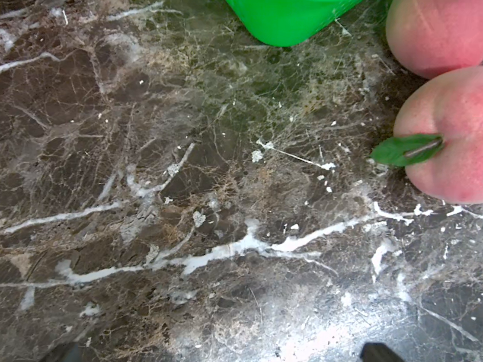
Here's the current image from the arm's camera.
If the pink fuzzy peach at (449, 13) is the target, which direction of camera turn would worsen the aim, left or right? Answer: left
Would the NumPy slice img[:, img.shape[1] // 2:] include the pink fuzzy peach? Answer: yes
